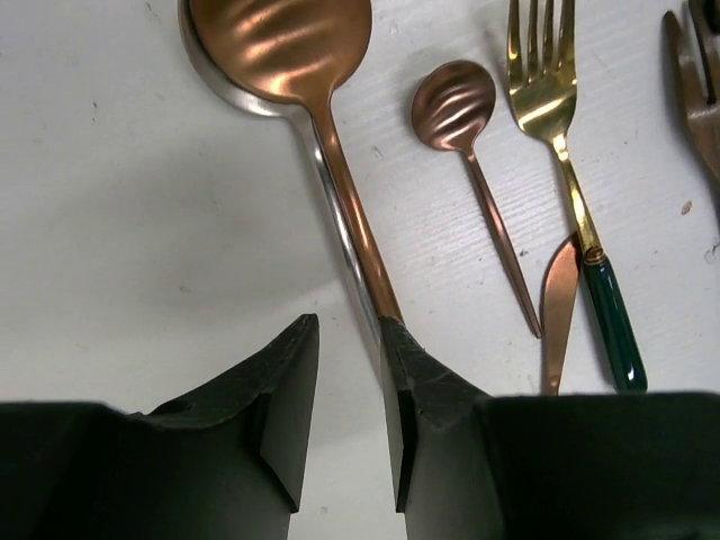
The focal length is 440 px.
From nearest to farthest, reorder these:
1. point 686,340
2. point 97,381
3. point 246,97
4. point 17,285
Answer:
1. point 246,97
2. point 17,285
3. point 97,381
4. point 686,340

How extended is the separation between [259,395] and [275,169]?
0.314 feet

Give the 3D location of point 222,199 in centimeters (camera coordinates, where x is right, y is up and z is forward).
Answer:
(-5.0, 2.7, 15.7)

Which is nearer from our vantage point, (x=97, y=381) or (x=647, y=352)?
(x=97, y=381)

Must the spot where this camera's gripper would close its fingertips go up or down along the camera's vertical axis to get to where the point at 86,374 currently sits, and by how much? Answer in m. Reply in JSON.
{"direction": "down", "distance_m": 0.024}

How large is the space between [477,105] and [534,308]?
0.304 feet

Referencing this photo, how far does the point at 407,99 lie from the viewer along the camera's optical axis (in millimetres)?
150

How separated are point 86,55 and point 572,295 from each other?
0.198 metres

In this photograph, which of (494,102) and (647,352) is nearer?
(494,102)

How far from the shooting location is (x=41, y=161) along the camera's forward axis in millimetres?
145

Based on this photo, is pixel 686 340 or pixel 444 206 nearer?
pixel 444 206

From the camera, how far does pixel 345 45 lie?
0.133m

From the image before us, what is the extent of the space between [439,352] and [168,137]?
136mm

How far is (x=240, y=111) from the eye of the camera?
5.72 inches

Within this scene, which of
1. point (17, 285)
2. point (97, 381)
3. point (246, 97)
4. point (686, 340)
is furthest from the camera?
point (686, 340)

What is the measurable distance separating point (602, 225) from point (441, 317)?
2.96 inches

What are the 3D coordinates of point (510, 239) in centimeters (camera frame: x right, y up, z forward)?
(5.9, 1.5, 17.6)

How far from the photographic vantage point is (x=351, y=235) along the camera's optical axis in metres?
0.163

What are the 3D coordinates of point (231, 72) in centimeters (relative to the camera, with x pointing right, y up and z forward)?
(-4.0, 6.1, 13.1)

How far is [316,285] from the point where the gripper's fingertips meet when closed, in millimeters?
31

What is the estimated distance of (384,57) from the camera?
0.143 meters

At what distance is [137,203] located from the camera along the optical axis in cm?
15.4

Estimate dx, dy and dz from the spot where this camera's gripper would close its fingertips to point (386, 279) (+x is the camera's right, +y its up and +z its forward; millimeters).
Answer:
(15, 15, 21)

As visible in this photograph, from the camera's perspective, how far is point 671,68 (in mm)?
154

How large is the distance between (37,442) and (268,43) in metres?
0.125

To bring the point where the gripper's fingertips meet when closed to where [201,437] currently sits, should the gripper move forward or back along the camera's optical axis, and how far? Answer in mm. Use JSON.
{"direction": "back", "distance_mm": 101}

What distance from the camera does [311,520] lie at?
0.758 ft
